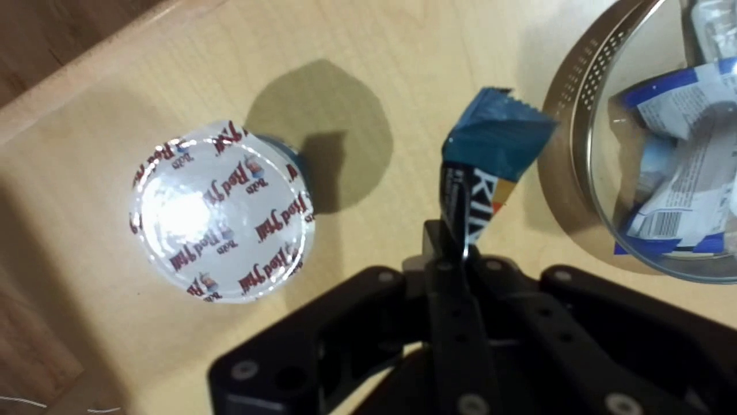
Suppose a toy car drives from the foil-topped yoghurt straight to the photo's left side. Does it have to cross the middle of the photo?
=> no
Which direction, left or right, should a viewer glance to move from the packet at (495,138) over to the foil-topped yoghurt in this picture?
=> left
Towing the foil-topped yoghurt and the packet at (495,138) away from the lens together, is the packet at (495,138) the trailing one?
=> yes
